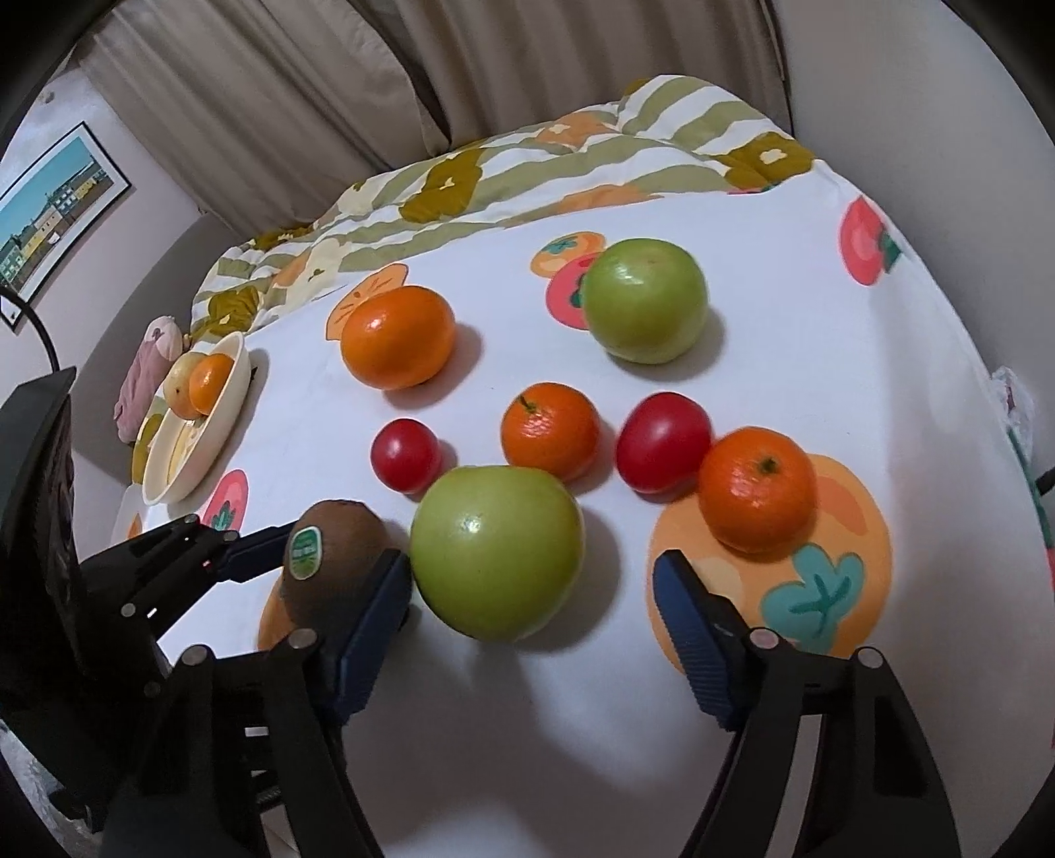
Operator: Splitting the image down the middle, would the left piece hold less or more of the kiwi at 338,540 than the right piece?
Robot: more
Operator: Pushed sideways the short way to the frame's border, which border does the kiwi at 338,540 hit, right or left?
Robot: left
